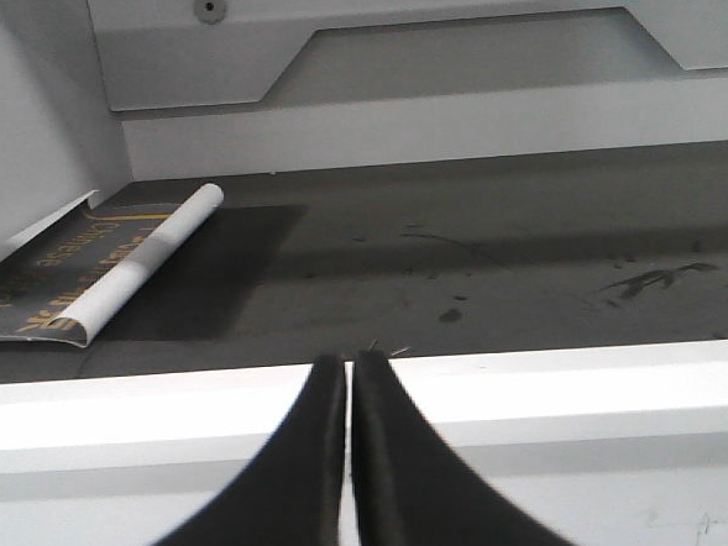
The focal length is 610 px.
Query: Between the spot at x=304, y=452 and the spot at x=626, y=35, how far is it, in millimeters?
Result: 1118 millimeters
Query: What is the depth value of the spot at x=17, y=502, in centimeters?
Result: 38.9 centimeters
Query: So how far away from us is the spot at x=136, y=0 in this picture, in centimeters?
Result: 96.1 centimeters
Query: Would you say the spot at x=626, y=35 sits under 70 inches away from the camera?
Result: Yes
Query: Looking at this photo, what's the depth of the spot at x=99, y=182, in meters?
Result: 0.963 meters
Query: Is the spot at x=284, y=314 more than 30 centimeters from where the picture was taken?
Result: Yes
